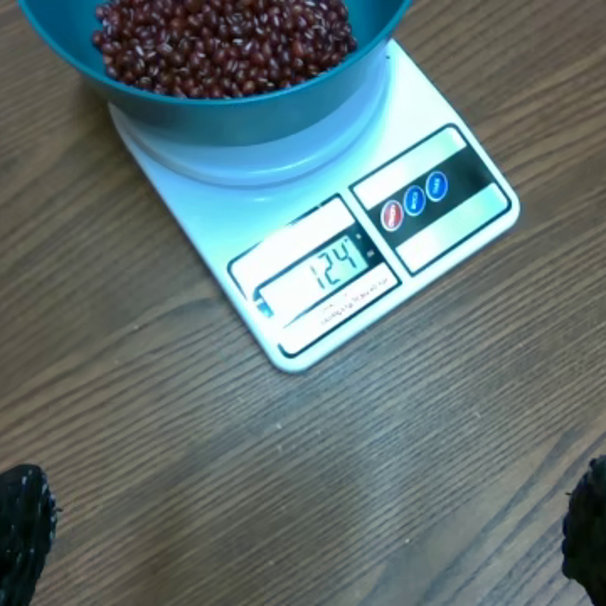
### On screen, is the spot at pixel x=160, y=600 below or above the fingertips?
In the 2D image, the spot at pixel x=160, y=600 is below the fingertips.

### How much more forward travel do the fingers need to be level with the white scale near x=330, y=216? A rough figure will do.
To be level with the white scale near x=330, y=216, the gripper must still advance 19 centimeters.

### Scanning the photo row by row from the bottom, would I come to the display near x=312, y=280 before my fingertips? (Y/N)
N.

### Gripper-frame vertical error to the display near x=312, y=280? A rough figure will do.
For the arm to point straight at the display near x=312, y=280, its up/down shift in the gripper's frame is 3 centimeters down.

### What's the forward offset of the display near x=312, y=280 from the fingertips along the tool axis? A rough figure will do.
The forward offset of the display near x=312, y=280 from the gripper's fingertips along the tool axis is 17 centimeters.

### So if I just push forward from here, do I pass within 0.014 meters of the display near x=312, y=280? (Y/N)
N

